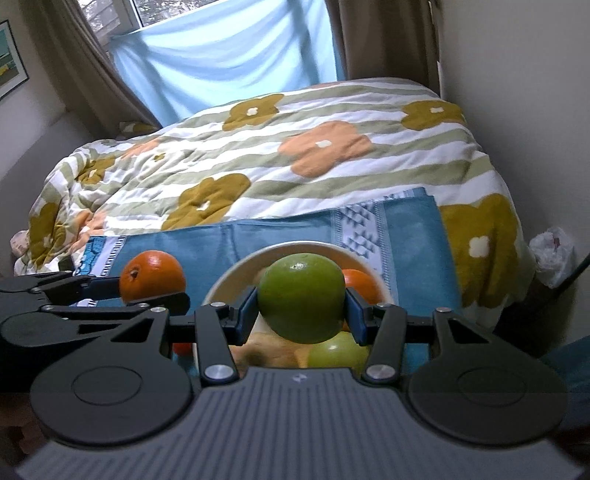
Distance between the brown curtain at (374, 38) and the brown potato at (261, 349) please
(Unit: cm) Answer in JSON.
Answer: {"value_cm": 135.8}
